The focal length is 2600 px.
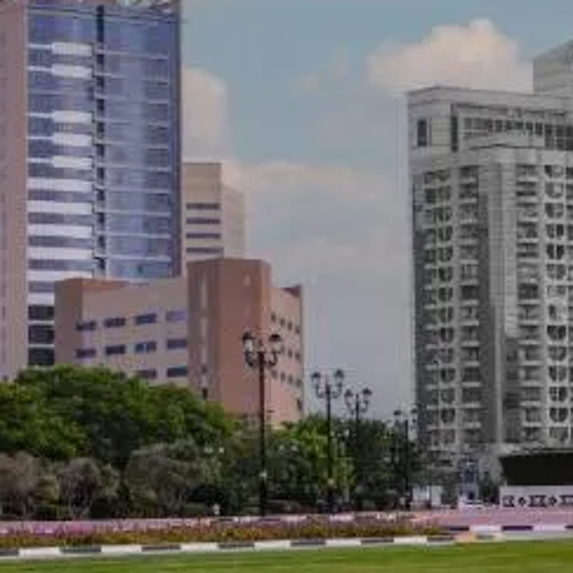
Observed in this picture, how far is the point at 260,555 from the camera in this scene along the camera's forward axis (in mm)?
60303

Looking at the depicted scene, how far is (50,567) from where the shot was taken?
5480cm

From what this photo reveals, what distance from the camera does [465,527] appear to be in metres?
78.9

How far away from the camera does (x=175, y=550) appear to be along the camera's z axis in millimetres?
65255

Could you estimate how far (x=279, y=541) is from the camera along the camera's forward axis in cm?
6918

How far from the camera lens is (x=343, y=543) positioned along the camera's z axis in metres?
67.9

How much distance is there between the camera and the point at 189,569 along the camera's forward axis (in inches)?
2034
